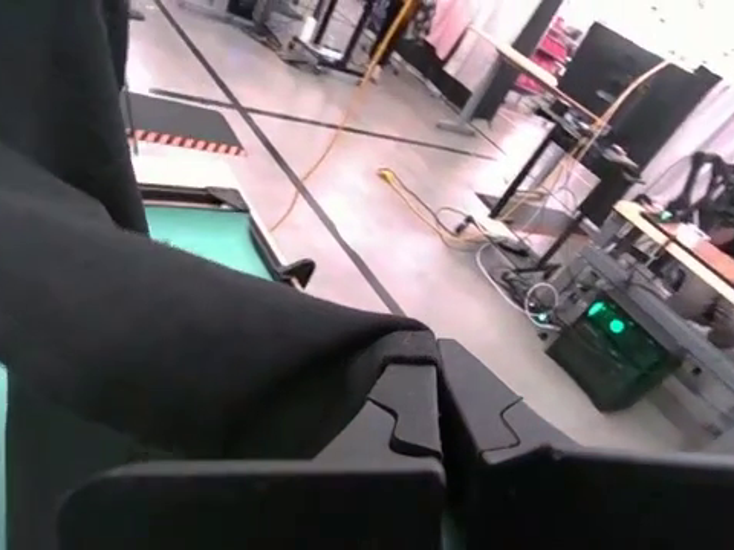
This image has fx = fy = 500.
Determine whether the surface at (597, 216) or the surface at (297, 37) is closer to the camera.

surface at (597, 216)

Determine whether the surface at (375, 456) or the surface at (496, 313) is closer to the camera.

surface at (375, 456)

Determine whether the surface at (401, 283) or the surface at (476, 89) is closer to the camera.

surface at (401, 283)

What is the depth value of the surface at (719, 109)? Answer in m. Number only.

3.17

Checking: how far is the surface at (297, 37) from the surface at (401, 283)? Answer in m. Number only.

3.92

